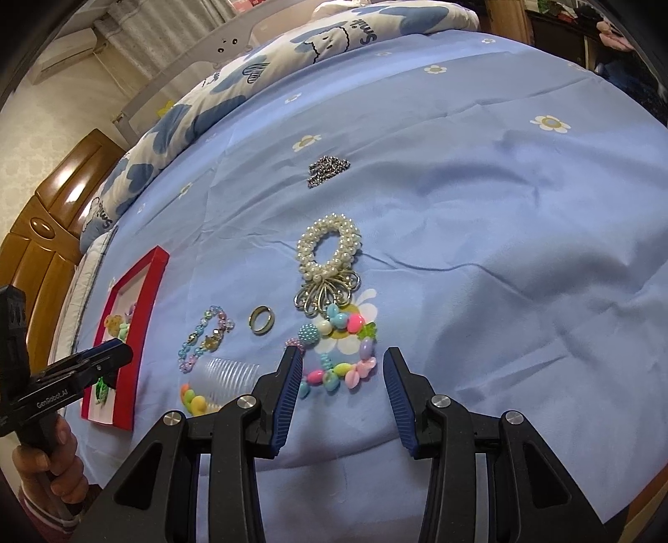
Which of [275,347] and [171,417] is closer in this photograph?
[171,417]

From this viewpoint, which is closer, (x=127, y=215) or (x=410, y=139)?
(x=410, y=139)

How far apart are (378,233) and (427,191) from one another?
2.31 inches

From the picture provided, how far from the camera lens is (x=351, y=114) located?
1.104 feet

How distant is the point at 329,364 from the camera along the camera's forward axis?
0.151 m

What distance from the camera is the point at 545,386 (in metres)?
0.097

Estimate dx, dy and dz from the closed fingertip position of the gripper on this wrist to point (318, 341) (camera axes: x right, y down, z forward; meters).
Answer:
(-0.015, -0.001, 0.036)

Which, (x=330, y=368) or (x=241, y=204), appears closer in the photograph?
(x=330, y=368)

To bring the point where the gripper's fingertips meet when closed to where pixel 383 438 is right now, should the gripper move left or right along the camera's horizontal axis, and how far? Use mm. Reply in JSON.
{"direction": "right", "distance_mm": 21}

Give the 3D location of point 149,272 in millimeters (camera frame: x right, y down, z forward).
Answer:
(-283, -22, 308)

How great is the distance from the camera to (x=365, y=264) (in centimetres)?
18.1

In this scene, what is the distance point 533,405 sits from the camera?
9.6 cm

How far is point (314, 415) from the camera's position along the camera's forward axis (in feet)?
0.454

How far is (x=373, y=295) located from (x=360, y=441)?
89mm

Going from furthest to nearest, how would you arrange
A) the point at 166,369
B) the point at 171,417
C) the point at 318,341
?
the point at 166,369 → the point at 318,341 → the point at 171,417

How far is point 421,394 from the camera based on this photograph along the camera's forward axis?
83 millimetres

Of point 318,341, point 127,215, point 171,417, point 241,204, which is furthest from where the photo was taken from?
point 127,215

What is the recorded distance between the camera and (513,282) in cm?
11.7

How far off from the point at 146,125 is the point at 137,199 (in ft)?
3.186

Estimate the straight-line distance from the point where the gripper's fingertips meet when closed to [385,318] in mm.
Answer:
39

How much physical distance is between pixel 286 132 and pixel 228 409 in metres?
0.452

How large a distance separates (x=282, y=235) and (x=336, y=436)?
18.7cm

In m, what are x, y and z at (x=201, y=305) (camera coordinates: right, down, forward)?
(-0.147, 0.019, 0.248)

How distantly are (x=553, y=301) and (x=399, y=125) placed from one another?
0.272 meters

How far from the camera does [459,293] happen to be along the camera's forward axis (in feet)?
0.410

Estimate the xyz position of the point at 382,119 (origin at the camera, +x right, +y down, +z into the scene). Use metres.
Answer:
(0.059, -0.232, 0.297)

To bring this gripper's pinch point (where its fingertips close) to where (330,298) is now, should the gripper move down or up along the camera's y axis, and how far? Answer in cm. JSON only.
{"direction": "up", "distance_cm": 2.9}
